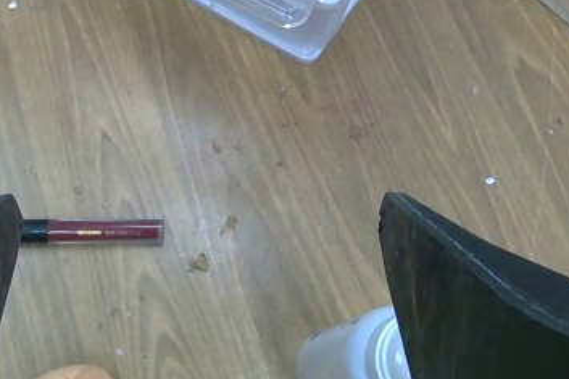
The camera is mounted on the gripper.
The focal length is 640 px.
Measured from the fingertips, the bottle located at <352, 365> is 122 mm away.
